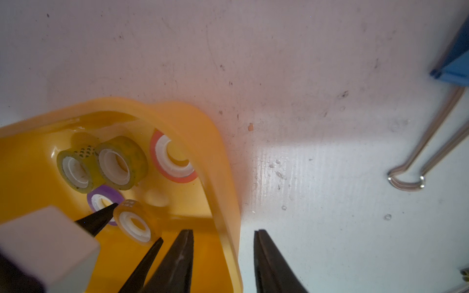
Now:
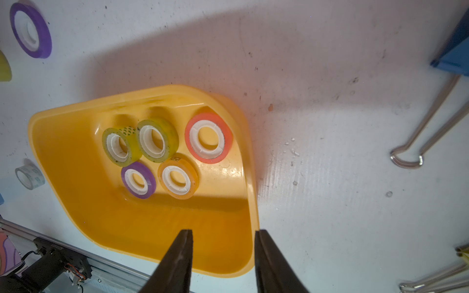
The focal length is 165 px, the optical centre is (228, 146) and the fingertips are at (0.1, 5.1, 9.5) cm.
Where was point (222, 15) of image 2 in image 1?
[185, 21]
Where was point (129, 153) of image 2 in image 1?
[90, 178]
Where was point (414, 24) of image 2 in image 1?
[411, 27]
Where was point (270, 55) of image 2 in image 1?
[245, 67]
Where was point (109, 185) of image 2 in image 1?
[78, 214]
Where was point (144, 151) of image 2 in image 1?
[107, 177]
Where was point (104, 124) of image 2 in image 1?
[60, 145]
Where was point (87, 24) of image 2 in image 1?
[28, 36]
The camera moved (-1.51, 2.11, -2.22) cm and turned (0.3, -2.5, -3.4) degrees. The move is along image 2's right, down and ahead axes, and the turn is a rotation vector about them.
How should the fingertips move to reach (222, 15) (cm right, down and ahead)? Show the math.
Match in image 1: (185, 21)
Lens distortion: small
With the camera's turn undone = (185, 21) rotated by (-0.3, 2.5, 3.4) degrees = (200, 21)
Parallax in x = 200 - 222 = -22 px
Pixels from centre = 200 - 228 = -28 px
Depth = (focal length * move right - pixels from centre * move ahead) / parallax = (165 * (-1.51) - (-28) * (-2.22)) / (-22) = (-249.15 - 62.16) / (-22) = -311.31 / (-22) = 14.2 cm
Right of the camera ≈ -0.5 cm
Down from the camera ≈ -10.6 cm
From the fingertips = (right, down, depth) - fingertips = (-0.5, -10.6, 14.2) - (0.1, 5.1, 9.5) = (-0.6, -15.7, 4.7) cm
Would the fingertips close on that exact spot? no
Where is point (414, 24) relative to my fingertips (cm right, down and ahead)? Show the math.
Match in image 1: (411, 27)
Lens distortion: small
With the camera's turn undone = (411, 27) rotated by (-0.3, 2.5, 3.4) degrees = (434, 34)
Parallax in x = 434 - 414 = 20 px
Pixels from centre = 434 - 228 = 206 px
Depth = (focal length * move right - pixels from centre * move ahead) / parallax = (165 * (-1.51) - 206 * (-2.22)) / 20 = (-249.15 - (-457.32)) / 20 = 208.17 / 20 = 10.4 cm
Right of the camera ≈ 11.8 cm
Down from the camera ≈ -7.2 cm
From the fingertips = (right, down, depth) - fingertips = (11.8, -7.2, 10.4) - (0.1, 5.1, 9.5) = (11.7, -12.3, 0.9) cm
Would the fingertips close on that exact spot? no
